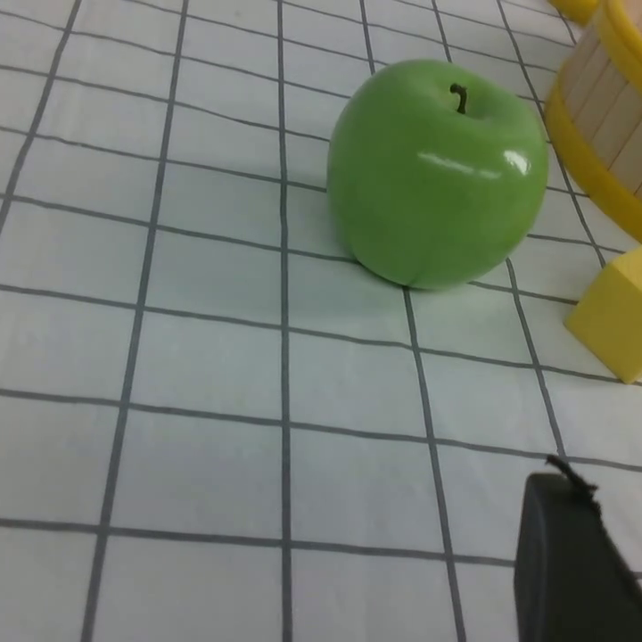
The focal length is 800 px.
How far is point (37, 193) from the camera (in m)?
0.28
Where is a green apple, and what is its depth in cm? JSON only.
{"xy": [438, 145], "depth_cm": 26.3}
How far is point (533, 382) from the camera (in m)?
0.29
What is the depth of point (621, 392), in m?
0.30
